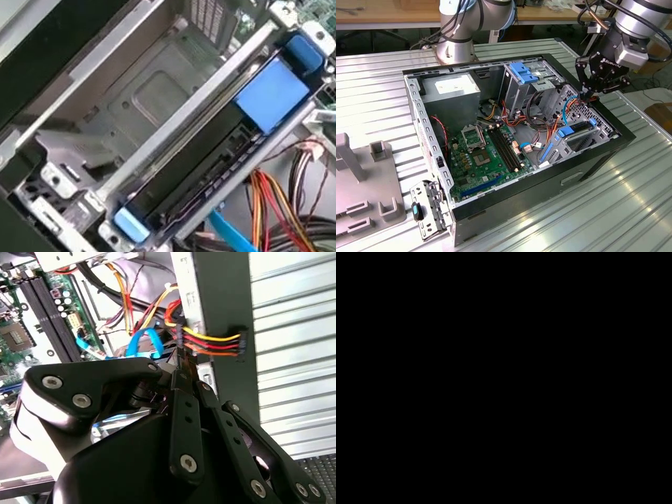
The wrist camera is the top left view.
how far past the disk at (206, 168) is the silver drive cage at (152, 94), depth-wise 15.5 centimetres.
Of the spot at pixel (276, 171) and the spot at pixel (169, 155), which sits deeper in the scene? The spot at pixel (276, 171).
How far from the camera would you say the spot at pixel (264, 19) is? 19.6 centimetres.
In the actual world, the disk at (206, 168) is how far from the silver drive cage at (152, 94)? 16.3 centimetres.
Measure how far the spot at pixel (276, 171) and the spot at pixel (169, 155) are from each other. 15.9 centimetres.
From the spot at pixel (273, 43), how far is the spot at pixel (272, 234)? 14.1 centimetres.
